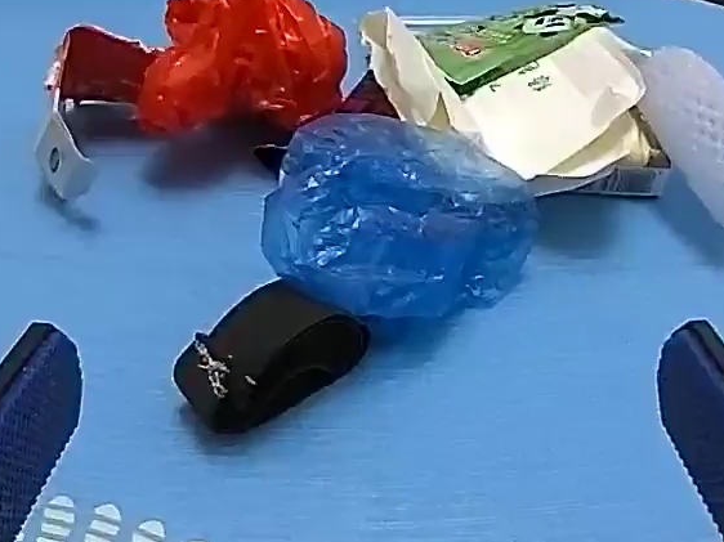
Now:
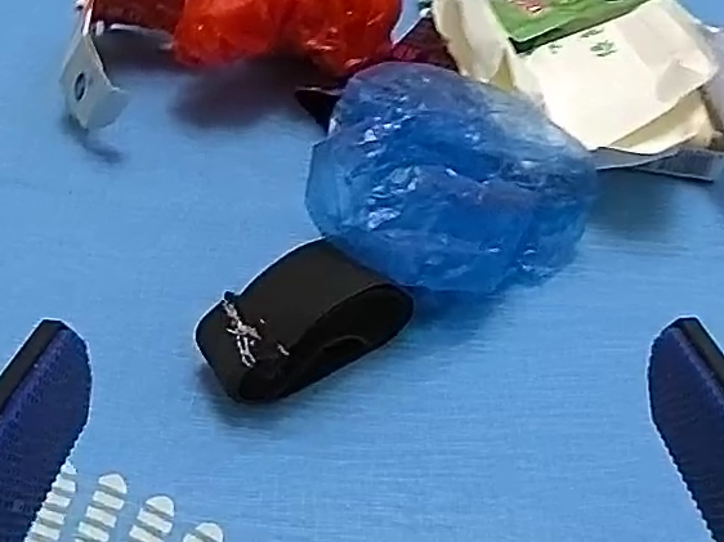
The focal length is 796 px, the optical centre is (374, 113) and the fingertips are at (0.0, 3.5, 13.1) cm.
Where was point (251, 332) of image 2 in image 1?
[221, 367]
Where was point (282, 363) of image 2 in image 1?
[250, 393]
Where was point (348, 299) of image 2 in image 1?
[304, 331]
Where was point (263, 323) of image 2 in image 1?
[231, 358]
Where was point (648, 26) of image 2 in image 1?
[582, 57]
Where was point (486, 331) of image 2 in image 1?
[443, 353]
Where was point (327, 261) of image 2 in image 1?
[285, 299]
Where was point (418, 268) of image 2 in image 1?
[368, 299]
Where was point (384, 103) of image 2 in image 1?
[325, 152]
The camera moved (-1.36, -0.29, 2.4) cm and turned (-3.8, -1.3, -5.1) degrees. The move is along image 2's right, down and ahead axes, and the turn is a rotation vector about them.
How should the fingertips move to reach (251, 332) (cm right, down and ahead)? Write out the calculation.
Same point in image 1: (221, 367)
Lens distortion: too large to triangulate
Depth ≈ 21.1 cm
Right of the camera ≈ -3.4 cm
Down from the camera ≈ 6.0 cm
From the fingertips = (right, down, depth) − fingertips = (-3.4, 6.0, 21.1) − (0.0, 3.5, 13.1) = (-3.4, 2.5, 8.0) cm
Is that point where the fingertips would close? no
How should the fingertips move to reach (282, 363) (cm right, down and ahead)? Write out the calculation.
Same point in image 1: (250, 393)
Lens distortion: too large to triangulate
Depth ≈ 21.1 cm
Right of the camera ≈ -2.5 cm
Down from the camera ≈ 6.9 cm
From the fingertips = (right, down, depth) − fingertips = (-2.5, 6.9, 21.1) − (0.0, 3.5, 13.1) = (-2.5, 3.4, 8.0) cm
Is that point where the fingertips would close? no
